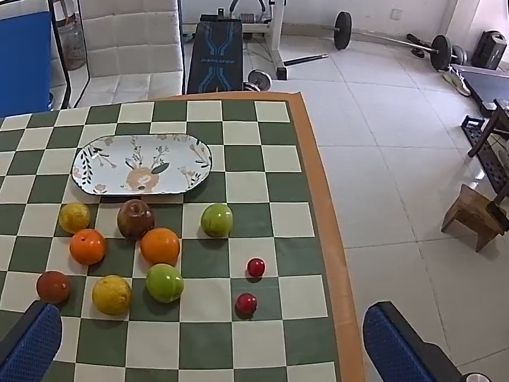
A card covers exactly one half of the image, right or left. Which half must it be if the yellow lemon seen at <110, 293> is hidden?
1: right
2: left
2
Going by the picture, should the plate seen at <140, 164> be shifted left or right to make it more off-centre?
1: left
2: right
1
